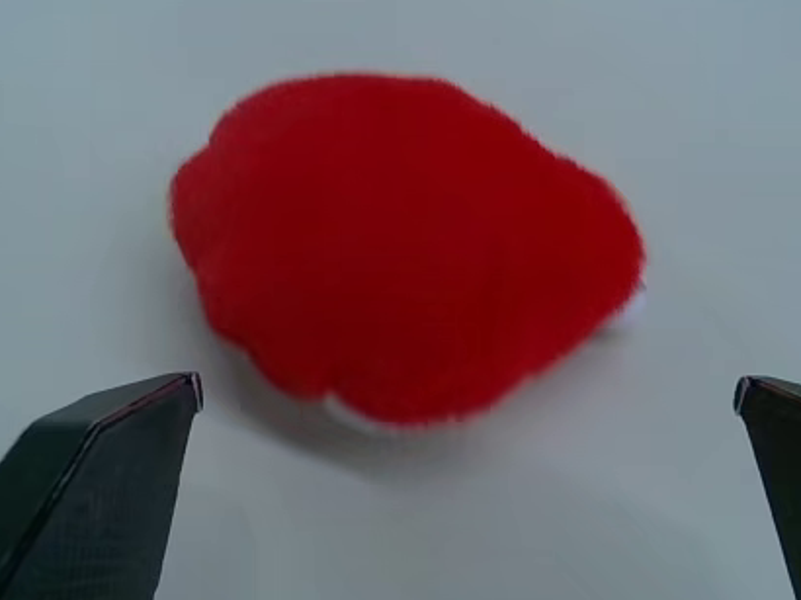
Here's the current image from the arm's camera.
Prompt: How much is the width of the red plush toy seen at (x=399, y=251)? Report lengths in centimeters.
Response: 7.6 centimeters or so.

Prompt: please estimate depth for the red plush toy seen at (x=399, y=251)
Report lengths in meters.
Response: It's roughly 0.124 meters from the lens.

